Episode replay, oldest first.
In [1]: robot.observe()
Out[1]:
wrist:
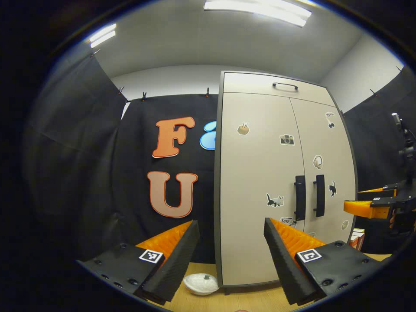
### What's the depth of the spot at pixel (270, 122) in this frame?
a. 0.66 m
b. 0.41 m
b

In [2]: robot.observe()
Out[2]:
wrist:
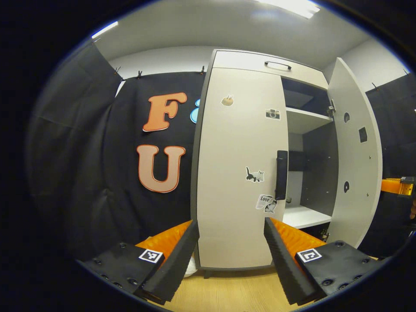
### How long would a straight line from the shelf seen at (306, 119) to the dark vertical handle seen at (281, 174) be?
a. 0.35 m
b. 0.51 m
a

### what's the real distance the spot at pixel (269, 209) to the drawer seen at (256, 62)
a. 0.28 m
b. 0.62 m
b

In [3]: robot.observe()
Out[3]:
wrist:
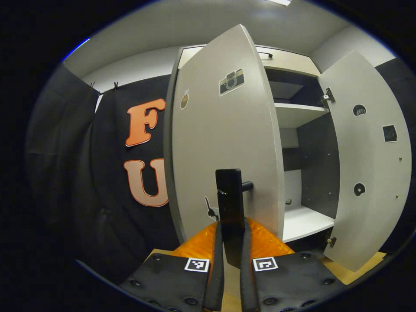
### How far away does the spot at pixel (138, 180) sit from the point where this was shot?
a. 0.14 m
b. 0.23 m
b

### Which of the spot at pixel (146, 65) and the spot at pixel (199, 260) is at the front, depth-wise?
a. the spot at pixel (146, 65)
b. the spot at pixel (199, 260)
b

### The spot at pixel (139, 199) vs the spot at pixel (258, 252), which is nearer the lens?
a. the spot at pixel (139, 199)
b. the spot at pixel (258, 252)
b

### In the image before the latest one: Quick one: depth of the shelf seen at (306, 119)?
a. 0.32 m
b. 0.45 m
b

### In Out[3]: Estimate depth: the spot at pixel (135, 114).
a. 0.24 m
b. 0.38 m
a

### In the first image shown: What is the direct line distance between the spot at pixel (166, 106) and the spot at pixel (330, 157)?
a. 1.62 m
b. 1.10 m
b

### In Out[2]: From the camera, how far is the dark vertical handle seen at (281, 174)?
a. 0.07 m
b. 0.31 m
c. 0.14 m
b

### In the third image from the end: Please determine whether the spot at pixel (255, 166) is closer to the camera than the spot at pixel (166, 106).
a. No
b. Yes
b

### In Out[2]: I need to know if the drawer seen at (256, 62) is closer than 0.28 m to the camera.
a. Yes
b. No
b

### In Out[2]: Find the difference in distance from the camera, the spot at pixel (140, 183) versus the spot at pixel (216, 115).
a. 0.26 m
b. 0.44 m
b

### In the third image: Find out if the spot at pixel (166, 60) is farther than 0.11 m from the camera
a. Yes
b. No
a

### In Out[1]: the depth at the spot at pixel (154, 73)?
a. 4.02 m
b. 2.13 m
b

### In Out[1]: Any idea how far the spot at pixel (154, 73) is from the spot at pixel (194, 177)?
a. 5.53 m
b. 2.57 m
b

